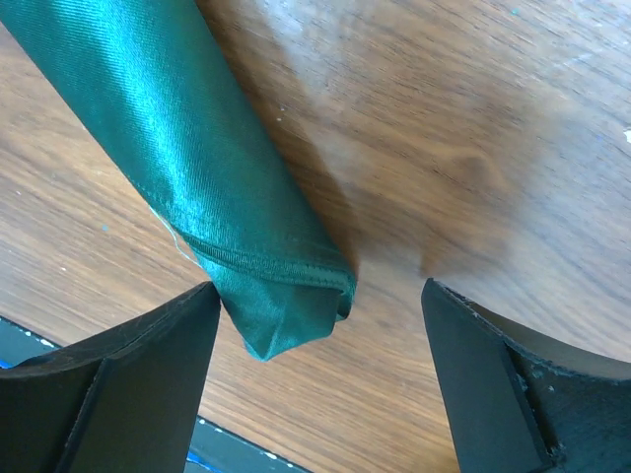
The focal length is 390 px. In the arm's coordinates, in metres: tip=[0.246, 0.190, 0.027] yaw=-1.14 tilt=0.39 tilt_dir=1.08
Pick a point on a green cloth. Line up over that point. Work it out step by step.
Green cloth: pixel (136, 66)
Where the gripper would land: (319, 289)
Gap right in the picture ≈ -0.043 m
Gap up in the picture ≈ 0.080 m
Picture right, in the arm's axes = (cos(yaw), sin(yaw)) = (cos(-1.14), sin(-1.14)) = (0.418, -0.909)
Picture up, in the arm's axes = (-sin(yaw), cos(yaw)) = (0.909, 0.418)
Move = gap right * picture right + gap up * picture up = -0.043 * (0.418, -0.909) + 0.080 * (0.909, 0.418) = (0.055, 0.073) m
New position = tip + move = (0.246, 0.190) + (0.055, 0.073) = (0.301, 0.263) m
Distance to move = sqrt(0.055^2 + 0.073^2) = 0.091 m
Lined up already (within 0.02 m)? 0.091 >= 0.02, so no
